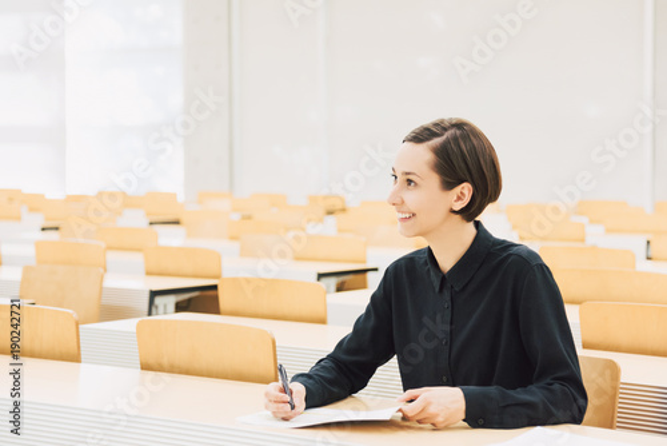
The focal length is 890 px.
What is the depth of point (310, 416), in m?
1.759
